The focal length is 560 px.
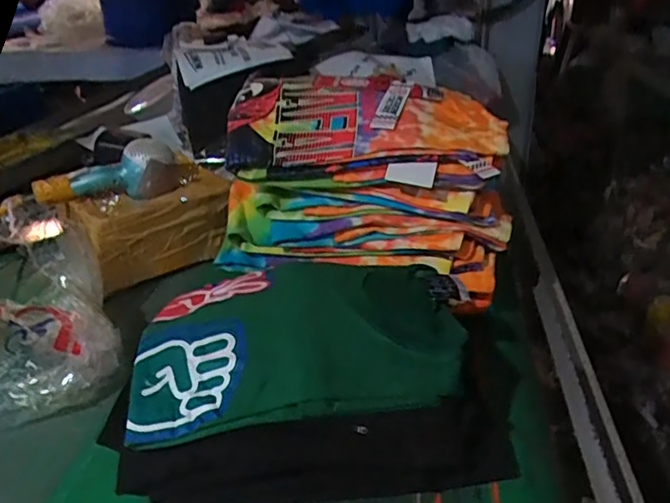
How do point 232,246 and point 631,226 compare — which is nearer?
point 232,246

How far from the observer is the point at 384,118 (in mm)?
583

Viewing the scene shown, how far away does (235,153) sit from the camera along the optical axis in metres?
0.576

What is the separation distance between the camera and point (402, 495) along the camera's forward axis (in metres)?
0.451

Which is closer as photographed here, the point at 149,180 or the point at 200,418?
the point at 200,418

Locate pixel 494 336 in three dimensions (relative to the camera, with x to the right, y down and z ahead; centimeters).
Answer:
(17.9, 9.6, 62.3)

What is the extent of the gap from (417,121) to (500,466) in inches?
13.60

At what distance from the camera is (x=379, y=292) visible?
51.5 centimetres

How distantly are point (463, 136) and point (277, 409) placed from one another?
1.086ft

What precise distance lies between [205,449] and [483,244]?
0.362m

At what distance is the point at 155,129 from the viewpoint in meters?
1.313

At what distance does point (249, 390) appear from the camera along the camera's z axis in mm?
445

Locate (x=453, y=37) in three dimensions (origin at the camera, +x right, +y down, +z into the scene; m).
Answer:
(0.303, -0.548, 1.427)

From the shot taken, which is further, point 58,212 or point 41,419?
point 58,212

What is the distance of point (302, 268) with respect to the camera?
0.572m

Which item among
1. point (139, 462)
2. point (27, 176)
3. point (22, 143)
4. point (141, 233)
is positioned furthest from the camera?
point (22, 143)

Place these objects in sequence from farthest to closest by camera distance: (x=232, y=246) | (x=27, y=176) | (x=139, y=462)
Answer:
1. (x=27, y=176)
2. (x=232, y=246)
3. (x=139, y=462)

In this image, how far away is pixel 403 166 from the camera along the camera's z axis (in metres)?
0.579

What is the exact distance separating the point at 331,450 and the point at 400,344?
10.0 centimetres

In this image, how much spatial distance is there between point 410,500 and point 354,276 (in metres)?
0.201

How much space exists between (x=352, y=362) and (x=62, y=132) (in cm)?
131.3

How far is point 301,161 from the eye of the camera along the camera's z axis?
57.9 cm

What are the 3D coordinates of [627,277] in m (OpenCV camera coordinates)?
(1.183, 0.106, 2.250)
